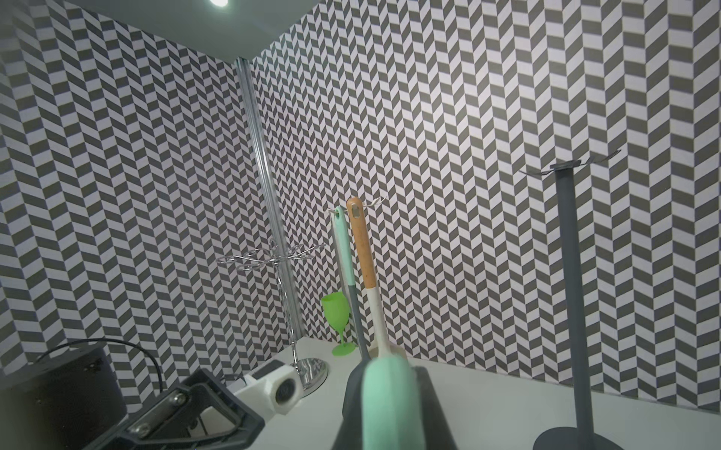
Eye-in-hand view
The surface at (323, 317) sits 83.9 centimetres from the camera.
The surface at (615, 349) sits 44.7 centimetres from the camera.
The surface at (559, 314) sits 48.5 centimetres from the camera.
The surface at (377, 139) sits 62.9 centimetres from the camera.
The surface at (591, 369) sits 46.9 centimetres from the camera.
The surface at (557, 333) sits 49.2 centimetres from the camera.
